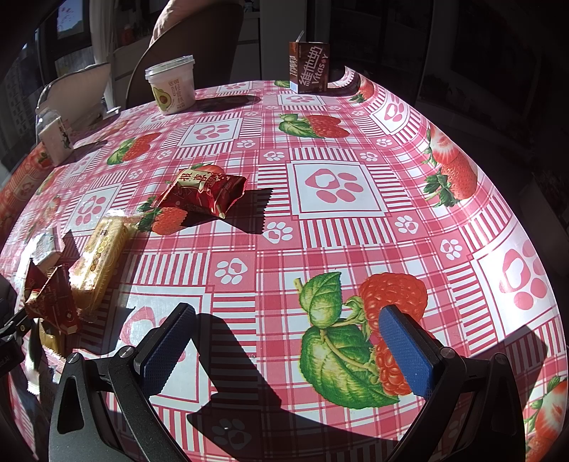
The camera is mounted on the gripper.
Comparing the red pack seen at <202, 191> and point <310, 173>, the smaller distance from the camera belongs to the red pack seen at <202, 191>.
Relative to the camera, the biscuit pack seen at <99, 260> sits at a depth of 11.9 centimeters.
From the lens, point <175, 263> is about 13.9 centimeters away.
